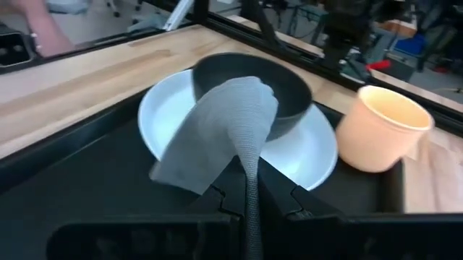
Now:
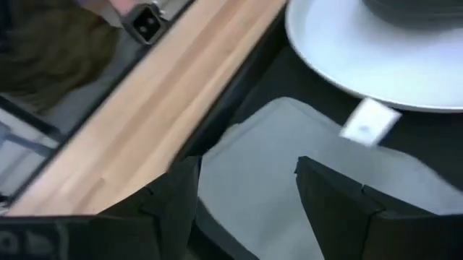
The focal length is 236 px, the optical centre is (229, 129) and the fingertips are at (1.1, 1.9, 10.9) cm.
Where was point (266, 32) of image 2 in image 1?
[122, 102]
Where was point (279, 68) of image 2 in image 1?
[122, 134]
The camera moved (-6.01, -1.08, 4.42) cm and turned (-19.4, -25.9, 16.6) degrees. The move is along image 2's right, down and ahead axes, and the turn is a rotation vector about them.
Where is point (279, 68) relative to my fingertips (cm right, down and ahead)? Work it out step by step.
Match in image 1: (122, 134)
Lens distortion: small
With the camera's turn undone = (122, 134) rotated by (19.4, 25.9, -16.6) degrees = (227, 69)
Shift in x = 227 − 279 = -52 px
Pixels from centre = 227 − 229 = -2 px
Depth = (focal length × move right − pixels from centre × move ahead) / shift = (236 × (-6.01) − (-2) × 4.42) / (-52) = (-1418.36 − (-8.84)) / (-52) = -1409.52 / (-52) = 27.1 cm
Right of the camera = (x − centre x) × depth / focal length = (279 − 229) × 27.1 / 236 = 5.7 cm
Down from the camera = (y − centre y) × depth / focal length = (68 − 129) × 27.1 / 236 = -7.0 cm
From the fingertips = (right, down, depth) − fingertips = (5.7, -7.0, 27.1) − (1.1, 1.9, 10.9) = (4.6, -8.9, 16.2) cm
Is that point where the fingertips would close? no
